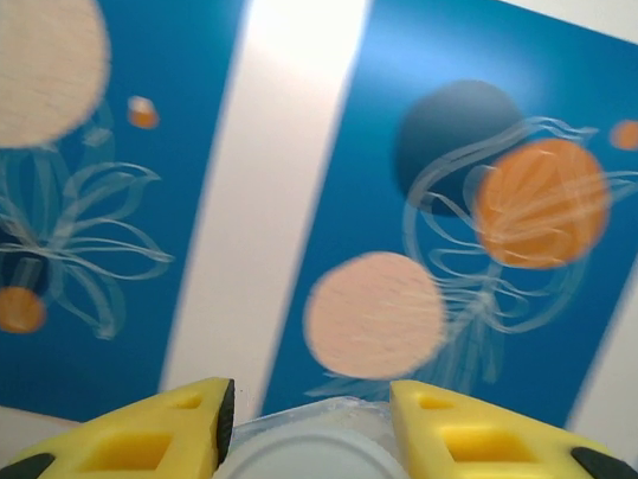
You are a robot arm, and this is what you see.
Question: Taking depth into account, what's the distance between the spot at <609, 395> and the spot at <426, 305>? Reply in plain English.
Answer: The segment joining the spot at <609, 395> and the spot at <426, 305> has a length of 29.0 cm.

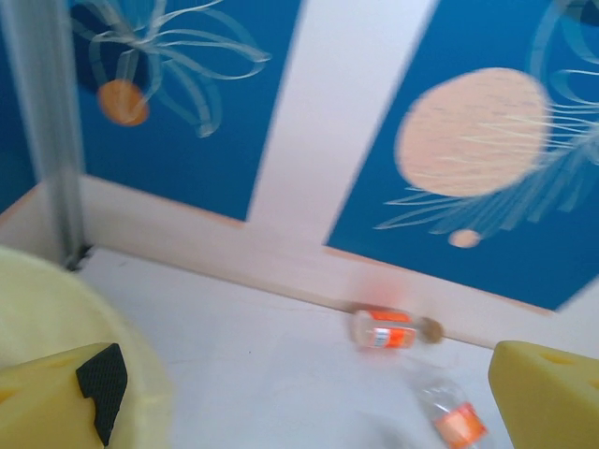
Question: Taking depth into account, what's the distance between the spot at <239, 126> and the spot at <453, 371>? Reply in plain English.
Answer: The segment joining the spot at <239, 126> and the spot at <453, 371> has a length of 52.8 cm.

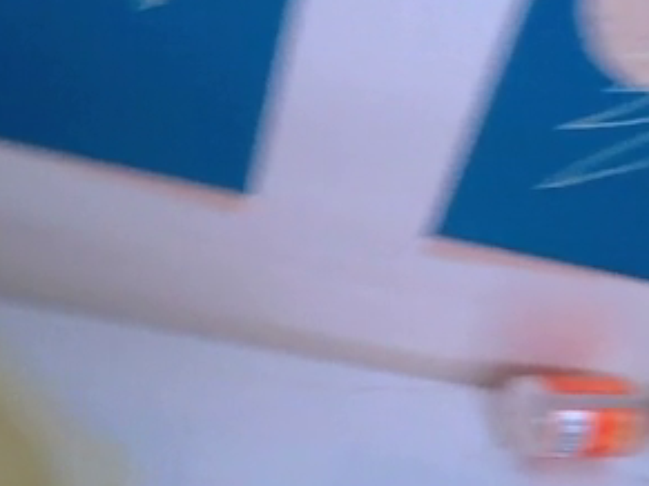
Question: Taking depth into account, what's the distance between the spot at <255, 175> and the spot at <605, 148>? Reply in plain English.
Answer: The segment joining the spot at <255, 175> and the spot at <605, 148> has a length of 22.5 cm.

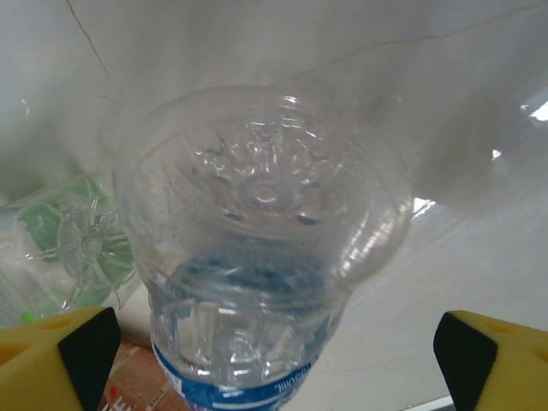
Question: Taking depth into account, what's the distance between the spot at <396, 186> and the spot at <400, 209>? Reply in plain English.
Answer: The segment joining the spot at <396, 186> and the spot at <400, 209> has a length of 0.9 cm.

